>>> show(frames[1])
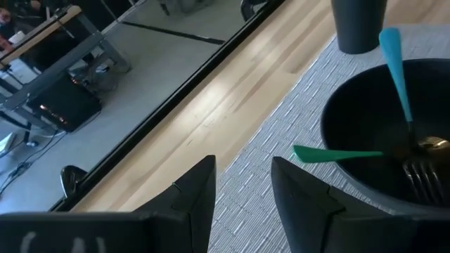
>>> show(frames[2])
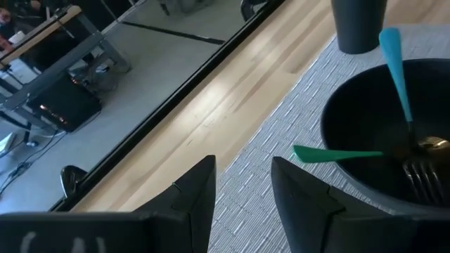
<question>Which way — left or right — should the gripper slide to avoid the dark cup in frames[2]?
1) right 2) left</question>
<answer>2</answer>
